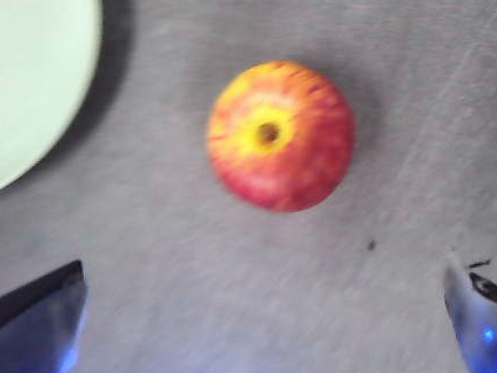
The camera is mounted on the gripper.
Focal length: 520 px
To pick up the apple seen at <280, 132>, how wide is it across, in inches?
2.7 in, roughly.
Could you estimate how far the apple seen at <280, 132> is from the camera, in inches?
Approximately 9.1 in.
